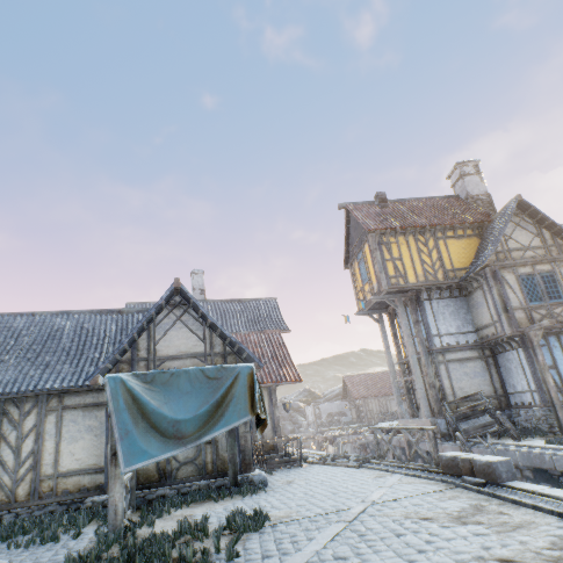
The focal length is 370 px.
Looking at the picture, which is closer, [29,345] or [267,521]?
[267,521]

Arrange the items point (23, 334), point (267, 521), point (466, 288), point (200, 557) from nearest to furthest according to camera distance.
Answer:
point (200, 557) → point (267, 521) → point (23, 334) → point (466, 288)

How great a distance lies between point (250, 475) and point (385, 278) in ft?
36.0

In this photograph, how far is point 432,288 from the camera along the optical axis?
1811 centimetres

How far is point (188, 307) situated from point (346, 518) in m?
8.04

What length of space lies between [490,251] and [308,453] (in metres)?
12.4

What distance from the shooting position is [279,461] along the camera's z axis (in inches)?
541

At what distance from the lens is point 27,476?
9.83 meters

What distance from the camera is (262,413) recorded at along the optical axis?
26.7ft

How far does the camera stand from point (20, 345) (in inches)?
465

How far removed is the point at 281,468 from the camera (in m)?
13.6

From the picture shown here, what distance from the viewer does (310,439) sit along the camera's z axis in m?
26.7

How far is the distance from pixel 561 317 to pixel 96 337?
18413 millimetres

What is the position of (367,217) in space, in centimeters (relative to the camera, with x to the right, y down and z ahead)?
(456, -338, 2007)

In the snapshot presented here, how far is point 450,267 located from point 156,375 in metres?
15.4

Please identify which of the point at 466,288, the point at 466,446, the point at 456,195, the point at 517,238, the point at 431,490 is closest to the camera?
the point at 431,490

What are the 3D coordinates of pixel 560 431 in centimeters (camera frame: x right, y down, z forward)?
(1049, 567, 1423)

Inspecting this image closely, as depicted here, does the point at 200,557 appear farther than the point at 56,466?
No

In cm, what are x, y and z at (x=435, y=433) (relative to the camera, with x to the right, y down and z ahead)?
(672, 667, 1633)

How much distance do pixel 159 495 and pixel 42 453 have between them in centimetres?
352

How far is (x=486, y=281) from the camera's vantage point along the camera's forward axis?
54.8ft

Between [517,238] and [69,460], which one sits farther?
[517,238]

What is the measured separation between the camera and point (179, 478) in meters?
10.4
